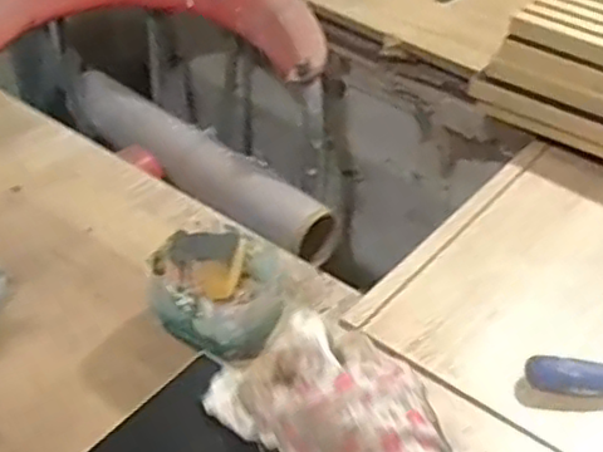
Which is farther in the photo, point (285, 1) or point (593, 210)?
point (285, 1)

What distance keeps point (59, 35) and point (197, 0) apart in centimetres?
21.4

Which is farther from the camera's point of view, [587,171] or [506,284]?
[587,171]

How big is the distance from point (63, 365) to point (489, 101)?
0.54 meters

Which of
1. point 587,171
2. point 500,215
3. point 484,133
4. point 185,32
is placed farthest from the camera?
point 185,32

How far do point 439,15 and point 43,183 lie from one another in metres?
0.61

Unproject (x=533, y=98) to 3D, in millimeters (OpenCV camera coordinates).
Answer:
(258, -142, 890)

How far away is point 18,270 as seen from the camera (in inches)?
27.18

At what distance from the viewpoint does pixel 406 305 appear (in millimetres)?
694

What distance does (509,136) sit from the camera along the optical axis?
1.00 m

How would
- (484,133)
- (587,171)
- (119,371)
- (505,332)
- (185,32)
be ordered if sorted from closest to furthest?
1. (119,371)
2. (505,332)
3. (587,171)
4. (484,133)
5. (185,32)

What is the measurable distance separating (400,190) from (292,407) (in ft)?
2.51

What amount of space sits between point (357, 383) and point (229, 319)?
18.5 cm

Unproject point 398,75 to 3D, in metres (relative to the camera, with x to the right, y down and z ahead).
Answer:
(0.128, -0.197, 1.059)

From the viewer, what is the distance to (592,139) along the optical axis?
0.87 m

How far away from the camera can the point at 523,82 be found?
89.3cm

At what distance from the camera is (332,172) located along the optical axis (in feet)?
4.09

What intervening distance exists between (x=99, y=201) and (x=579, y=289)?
45.3 cm

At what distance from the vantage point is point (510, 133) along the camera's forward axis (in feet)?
3.28

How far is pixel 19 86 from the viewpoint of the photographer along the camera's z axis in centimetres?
125.0

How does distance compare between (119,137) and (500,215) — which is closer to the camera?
(500,215)

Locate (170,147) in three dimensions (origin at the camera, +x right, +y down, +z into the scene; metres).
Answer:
(-0.175, -0.105, 1.095)

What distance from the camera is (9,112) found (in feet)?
2.87
